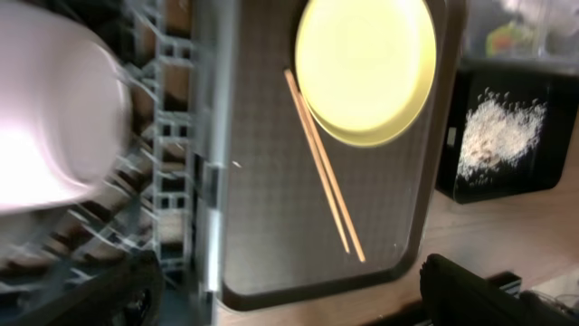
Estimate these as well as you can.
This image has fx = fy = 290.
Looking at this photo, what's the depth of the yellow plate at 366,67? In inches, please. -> 13.2 inches
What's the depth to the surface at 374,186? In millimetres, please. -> 384 millimetres
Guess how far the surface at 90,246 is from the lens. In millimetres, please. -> 261 millimetres
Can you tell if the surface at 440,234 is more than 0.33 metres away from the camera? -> yes
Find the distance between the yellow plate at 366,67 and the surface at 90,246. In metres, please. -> 0.332 metres
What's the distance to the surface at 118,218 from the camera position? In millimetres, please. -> 264 millimetres
